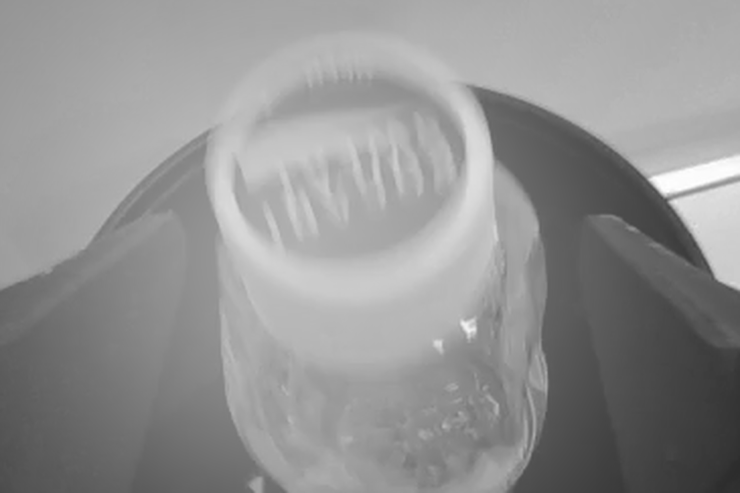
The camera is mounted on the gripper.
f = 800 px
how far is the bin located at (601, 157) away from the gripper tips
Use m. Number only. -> 0.177
